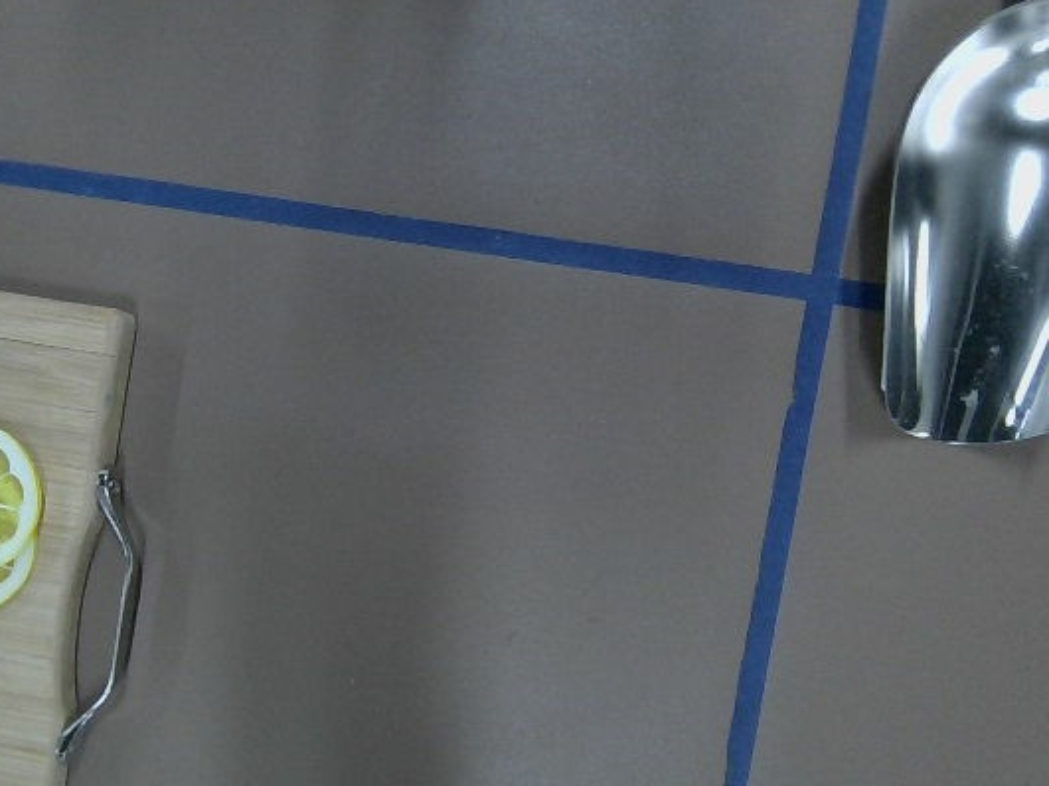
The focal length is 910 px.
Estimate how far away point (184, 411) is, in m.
0.367
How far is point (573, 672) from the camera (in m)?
0.357
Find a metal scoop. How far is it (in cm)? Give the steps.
Position in the image: (970, 255)
Opposite edges: (965, 38), (965, 443)
Size in pixels = 443 - 38 = 405 px
Real size ~ 14.0 cm
Distance = focal length * real size / size in pixels = 910 * 14.0 / 405 = 31.5 cm
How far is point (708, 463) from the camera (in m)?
0.351
